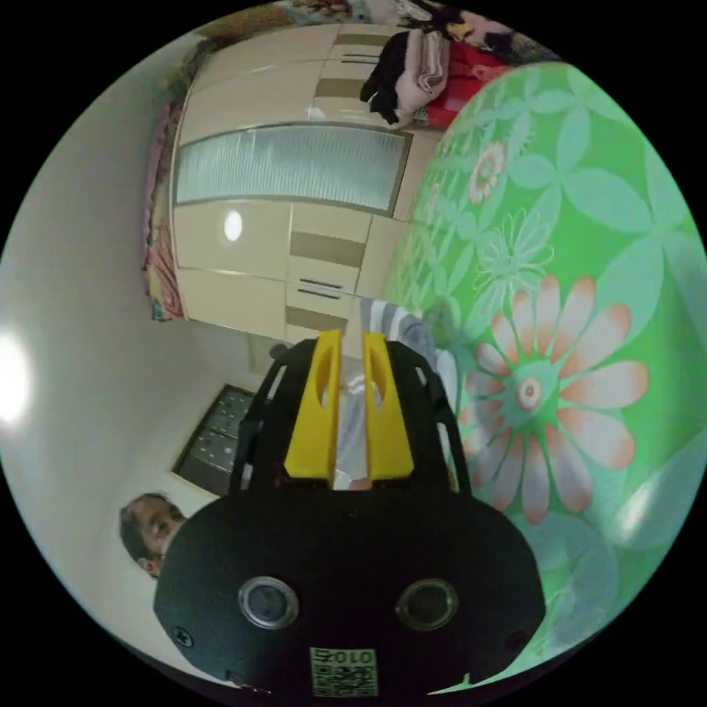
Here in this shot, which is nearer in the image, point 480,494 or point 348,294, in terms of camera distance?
point 480,494

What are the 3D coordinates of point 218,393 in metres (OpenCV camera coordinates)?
(-2.084, 0.513, 2.812)

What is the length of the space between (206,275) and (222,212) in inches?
18.92

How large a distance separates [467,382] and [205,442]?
3.094 m

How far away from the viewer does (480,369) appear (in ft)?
0.461

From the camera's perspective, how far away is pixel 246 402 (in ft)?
9.551

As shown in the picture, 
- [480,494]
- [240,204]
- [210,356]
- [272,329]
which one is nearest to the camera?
[480,494]

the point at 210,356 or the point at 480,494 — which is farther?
the point at 210,356

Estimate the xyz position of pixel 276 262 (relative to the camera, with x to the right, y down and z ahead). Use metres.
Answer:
(-0.468, -0.609, 1.151)

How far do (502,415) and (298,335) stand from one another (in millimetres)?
1483

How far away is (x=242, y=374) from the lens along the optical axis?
297.2 centimetres

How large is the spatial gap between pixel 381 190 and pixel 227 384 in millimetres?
3376

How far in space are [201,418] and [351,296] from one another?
2690 mm

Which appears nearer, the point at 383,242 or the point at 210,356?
the point at 383,242

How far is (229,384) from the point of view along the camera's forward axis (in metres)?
3.082

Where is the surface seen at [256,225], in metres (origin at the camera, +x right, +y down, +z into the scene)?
(-0.573, -0.811, 1.010)

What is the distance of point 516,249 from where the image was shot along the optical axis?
0.110m

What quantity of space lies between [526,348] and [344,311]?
126.9 cm

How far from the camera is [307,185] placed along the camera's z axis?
862mm

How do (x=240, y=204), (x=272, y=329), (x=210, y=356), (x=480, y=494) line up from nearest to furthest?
(x=480, y=494) → (x=240, y=204) → (x=272, y=329) → (x=210, y=356)

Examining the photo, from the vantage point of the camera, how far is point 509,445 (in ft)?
0.305

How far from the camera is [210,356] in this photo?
2783 millimetres

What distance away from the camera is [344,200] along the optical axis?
0.908 meters
